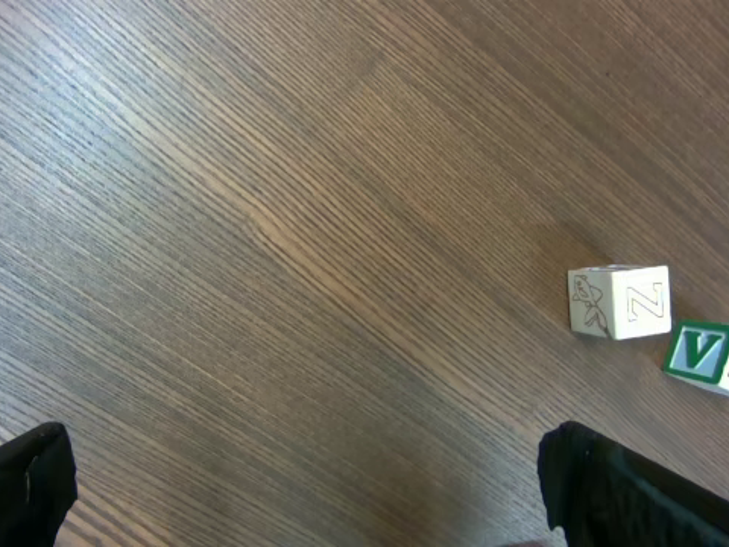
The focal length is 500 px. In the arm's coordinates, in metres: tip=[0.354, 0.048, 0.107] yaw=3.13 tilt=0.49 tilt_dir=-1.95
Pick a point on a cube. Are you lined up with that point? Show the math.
Cube: pixel (720, 357)
Going straight down, the gripper lands at: (261, 351)
Offset right in the picture ≈ 0.210 m
Offset up in the picture ≈ -0.003 m
Picture right, in the arm's axes = (cos(yaw), sin(yaw)) = (cos(3.13), sin(3.13)) = (-1.000, 0.012)
Picture up, in the arm's axes = (-sin(yaw), cos(yaw)) = (-0.012, -1.000)
Move = offset right * picture right + offset up * picture up = 0.210 * (-1.000, 0.012) + (-0.003) * (-0.012, -1.000) = (-0.210, 0.006) m
Target = tip + move = (0.354, 0.048) + (-0.210, 0.006) = (0.144, 0.054) m
Length of the move = sqrt((-0.210)^2 + 0.006^2) = 0.210 m
Lined up (within 0.02 m)? 0.210 >= 0.02, so no
